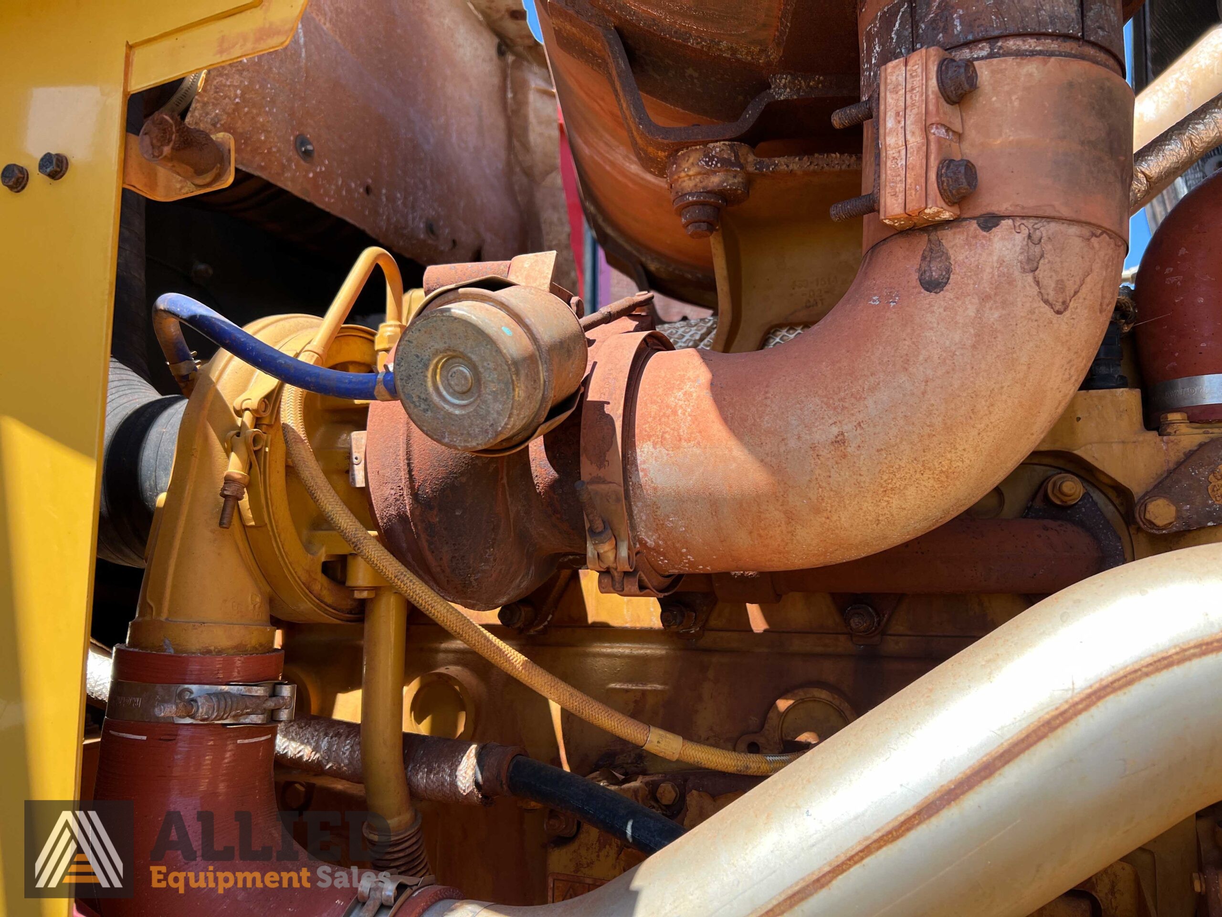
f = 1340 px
### What is the distance between the camera and the curved exhaust elbow at column 832, row 387 in cm? No need to be exact.
68

### How far would I have to move to get from the rusty metal flange bolt at column 706, row 185 to the curved exhaust elbow at column 832, row 387 in a straight line in cm? No need to be exact.
23

### What depth does the camera see the black rubber hose at column 134, row 462 at in cm? No need to be exact.
83

### Okay, the rusty metal flange bolt at column 706, row 185 versus the blue rubber hose at column 253, row 355: which one's closer to the camera?
blue rubber hose

### Estimate how far from the lens the surface at column 434, row 473 is. Use cm. No need to be exact.
76

### Note to self: check how much farther the surface at column 696, row 613 is from the camera than the surface at column 813, row 379. Use cm. No need to be exact.
19

### How far into the scene is the surface at column 700, row 76, counting from the camera in cm? No need to be exact.
86

